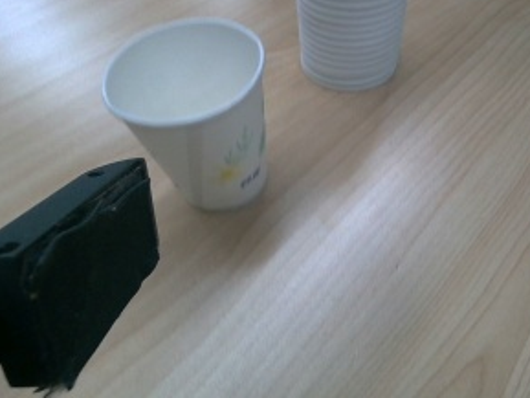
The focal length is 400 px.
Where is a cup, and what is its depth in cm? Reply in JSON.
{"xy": [182, 83], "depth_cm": 21.3}
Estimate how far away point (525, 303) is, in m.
0.19
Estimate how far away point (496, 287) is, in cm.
19.4
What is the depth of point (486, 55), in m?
0.30
